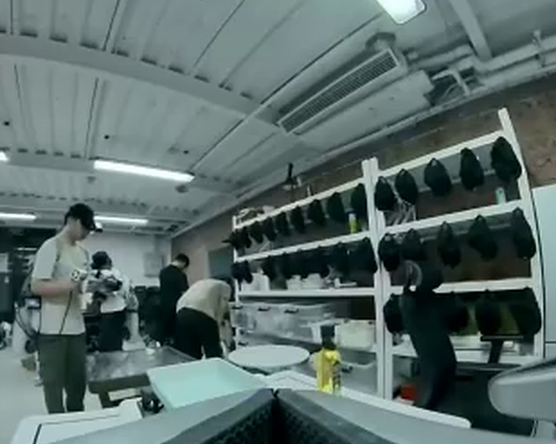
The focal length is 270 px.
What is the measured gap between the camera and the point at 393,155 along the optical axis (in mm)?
2810

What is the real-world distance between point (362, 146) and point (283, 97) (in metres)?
1.06

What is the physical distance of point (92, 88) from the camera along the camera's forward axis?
2.36m

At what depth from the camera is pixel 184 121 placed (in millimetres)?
3187

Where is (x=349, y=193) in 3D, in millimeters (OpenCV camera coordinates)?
(634, -261, 2382)

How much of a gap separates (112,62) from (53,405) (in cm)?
275.9

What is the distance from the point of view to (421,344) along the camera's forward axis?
1179 millimetres

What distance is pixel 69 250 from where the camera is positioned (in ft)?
5.51

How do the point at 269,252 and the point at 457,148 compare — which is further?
the point at 269,252

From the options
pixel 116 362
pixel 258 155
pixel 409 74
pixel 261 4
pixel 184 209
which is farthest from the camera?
pixel 184 209

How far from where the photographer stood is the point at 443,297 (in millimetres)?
1571

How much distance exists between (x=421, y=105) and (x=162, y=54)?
240.5 cm

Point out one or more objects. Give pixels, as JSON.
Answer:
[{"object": "pan", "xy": [207, 380]}]

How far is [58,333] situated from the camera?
148.4 centimetres

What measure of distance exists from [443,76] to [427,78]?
13.6cm

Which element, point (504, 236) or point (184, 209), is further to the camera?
point (184, 209)

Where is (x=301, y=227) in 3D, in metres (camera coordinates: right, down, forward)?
(0.233, 0.051, 2.708)

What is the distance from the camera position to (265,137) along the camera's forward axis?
373.0 cm
